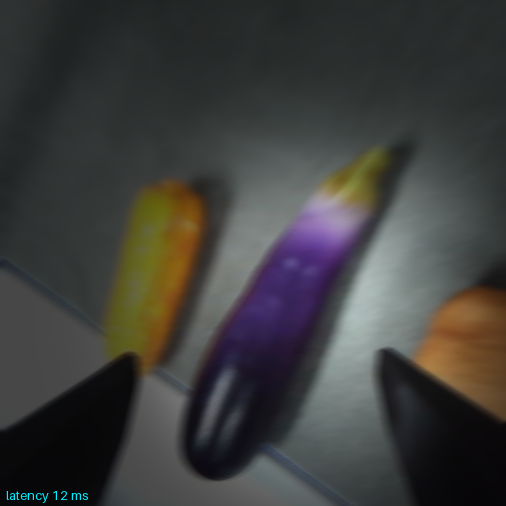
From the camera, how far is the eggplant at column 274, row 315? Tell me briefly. Maybe 24.9 centimetres.
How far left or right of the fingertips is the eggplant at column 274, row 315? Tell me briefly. About 0.8 centimetres right.
